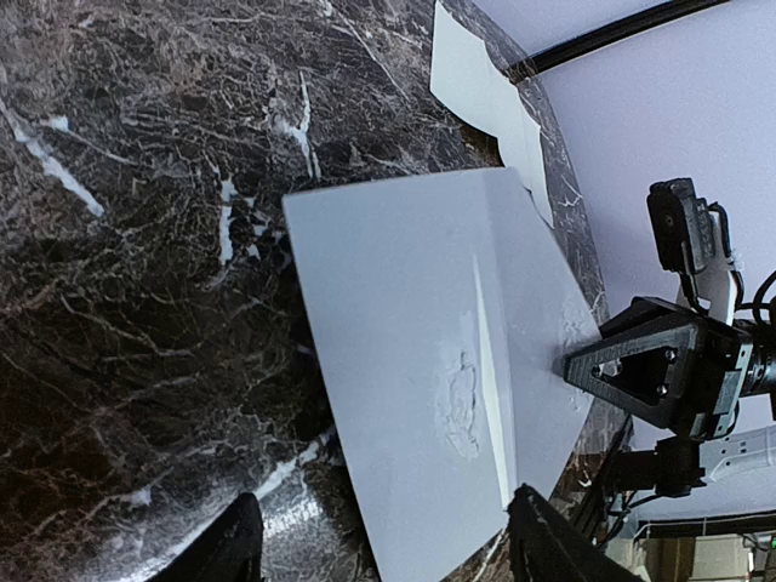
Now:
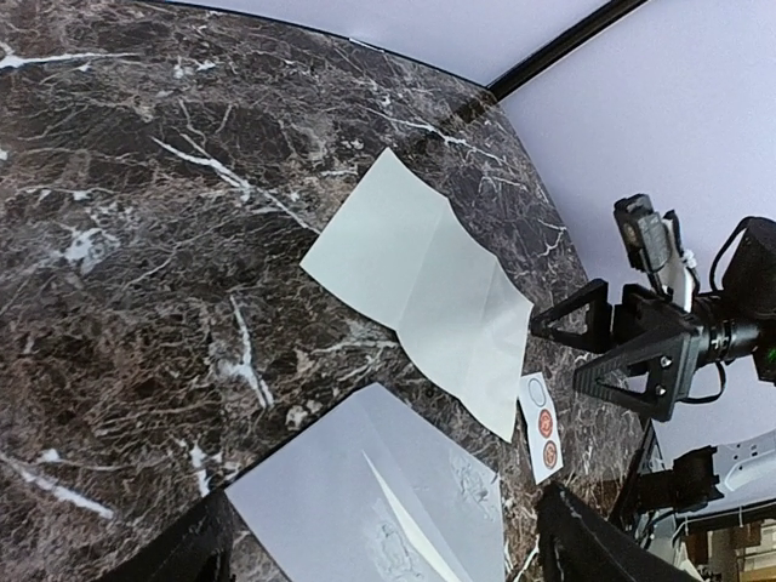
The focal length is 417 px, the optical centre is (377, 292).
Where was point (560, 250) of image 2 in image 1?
[576, 211]
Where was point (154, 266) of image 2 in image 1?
[236, 17]
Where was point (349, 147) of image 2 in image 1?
[417, 28]
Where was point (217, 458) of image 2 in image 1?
[249, 202]
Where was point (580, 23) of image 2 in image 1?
[628, 18]
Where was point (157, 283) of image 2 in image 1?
[235, 30]
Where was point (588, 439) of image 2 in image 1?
hidden
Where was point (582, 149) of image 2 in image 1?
[608, 132]
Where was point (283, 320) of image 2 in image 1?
[344, 115]
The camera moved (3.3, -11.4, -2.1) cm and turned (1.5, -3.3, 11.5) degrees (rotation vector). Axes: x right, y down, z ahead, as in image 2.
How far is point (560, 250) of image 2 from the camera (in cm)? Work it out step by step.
Match in image 1: (576, 211)
Lens distortion: too large to triangulate
Depth: about 62.0 cm
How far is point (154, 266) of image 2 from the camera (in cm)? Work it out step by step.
Match in image 1: (236, 17)
Lens distortion: too large to triangulate
Depth: about 21.7 cm
